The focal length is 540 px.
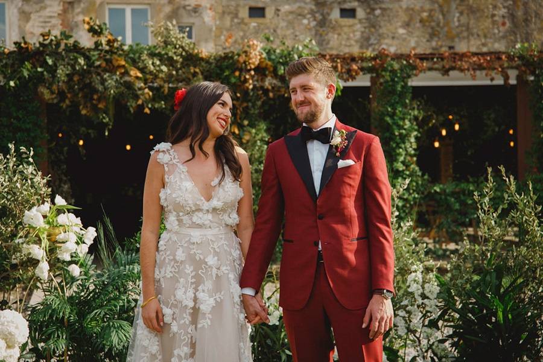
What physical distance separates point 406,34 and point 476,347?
36.8 ft

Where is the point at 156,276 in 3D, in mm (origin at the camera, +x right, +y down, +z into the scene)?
(-586, 488, 2768)

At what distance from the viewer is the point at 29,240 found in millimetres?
3434

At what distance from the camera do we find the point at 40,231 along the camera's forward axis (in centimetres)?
343

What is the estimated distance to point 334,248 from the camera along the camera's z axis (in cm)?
256

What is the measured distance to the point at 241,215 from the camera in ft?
9.48

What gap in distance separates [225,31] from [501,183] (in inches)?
285

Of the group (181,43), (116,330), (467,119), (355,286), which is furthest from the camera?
(467,119)

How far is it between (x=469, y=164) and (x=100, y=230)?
32.5 ft

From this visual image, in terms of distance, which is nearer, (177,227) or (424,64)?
(177,227)

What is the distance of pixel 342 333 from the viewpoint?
2545 millimetres

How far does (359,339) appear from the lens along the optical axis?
252 centimetres

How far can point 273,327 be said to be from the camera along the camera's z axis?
3697 millimetres

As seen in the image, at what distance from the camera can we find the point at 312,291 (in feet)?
8.53

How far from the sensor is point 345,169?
8.55 feet

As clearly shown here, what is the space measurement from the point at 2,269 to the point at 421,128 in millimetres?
8760

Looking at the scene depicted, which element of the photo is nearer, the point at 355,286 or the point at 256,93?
the point at 355,286

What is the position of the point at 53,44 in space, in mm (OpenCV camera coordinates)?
(-3075, -1918, 7652)

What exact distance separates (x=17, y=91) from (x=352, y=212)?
6.98 metres

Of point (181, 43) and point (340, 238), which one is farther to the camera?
point (181, 43)

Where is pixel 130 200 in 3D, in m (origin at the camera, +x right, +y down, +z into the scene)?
(-3.13, 0.44, 12.08)

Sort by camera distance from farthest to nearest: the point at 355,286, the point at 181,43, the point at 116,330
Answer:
the point at 181,43, the point at 116,330, the point at 355,286

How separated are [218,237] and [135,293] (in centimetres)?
130
